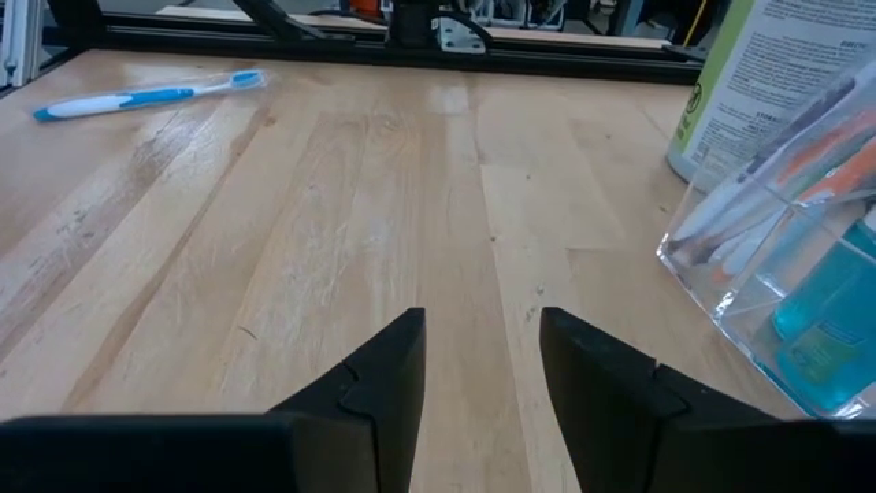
The distance separating the blue-bristled toothbrush at column 92, row 104 from the fingertips is 0.434 meters.
